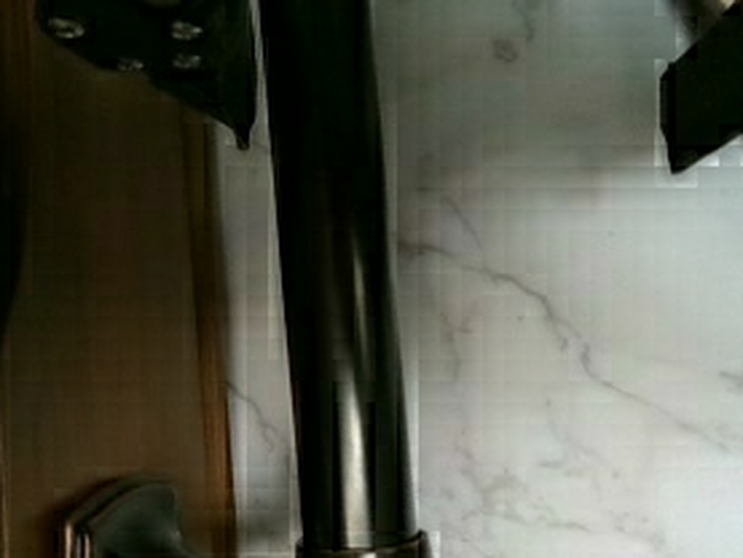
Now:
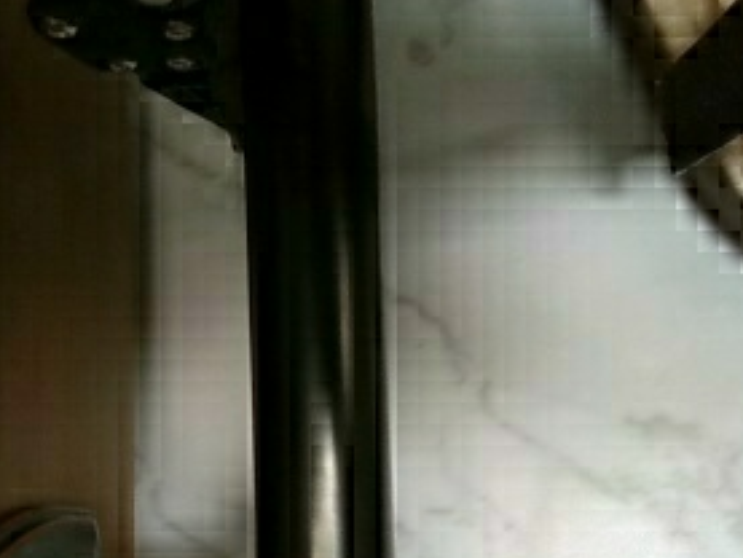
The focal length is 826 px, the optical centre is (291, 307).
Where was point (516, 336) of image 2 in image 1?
[611, 304]
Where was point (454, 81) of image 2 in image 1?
[538, 76]
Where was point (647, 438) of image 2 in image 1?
[741, 389]
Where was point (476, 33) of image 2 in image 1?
[556, 30]
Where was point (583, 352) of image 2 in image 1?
[676, 314]
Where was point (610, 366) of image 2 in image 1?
[702, 325]
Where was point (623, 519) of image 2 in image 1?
[723, 463]
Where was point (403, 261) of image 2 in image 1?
[502, 243]
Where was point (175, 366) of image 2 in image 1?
hidden
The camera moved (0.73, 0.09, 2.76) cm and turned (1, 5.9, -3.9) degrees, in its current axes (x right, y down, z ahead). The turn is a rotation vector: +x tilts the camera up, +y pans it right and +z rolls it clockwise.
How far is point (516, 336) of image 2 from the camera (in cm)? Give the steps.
In image 1: (611, 304)
Lens distortion: small
With the camera's turn undone = (611, 304) rotated by (-1, -5.9, 3.9) degrees = (516, 336)
Disparity in x = 516 − 516 = 0 px, too small to triangulate
Depth by eye ≈ 20.0 cm
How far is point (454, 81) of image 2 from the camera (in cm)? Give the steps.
In image 1: (538, 76)
Lens distortion: small
With the camera's turn undone = (538, 76) rotated by (-1, -5.9, 3.9) degrees = (461, 111)
Disparity in y = 111 − 81 = 30 px
Pixels from centre = 111 − 307 = -196 px
Depth = (focal length × move down − pixels from centre × move ahead) ÷ disparity = (826 × 0.09 − (-196) × 2.76) ÷ 30 = (74.34 − (-540.96)) ÷ 30 = 615.3 ÷ 30 = 20.5 cm
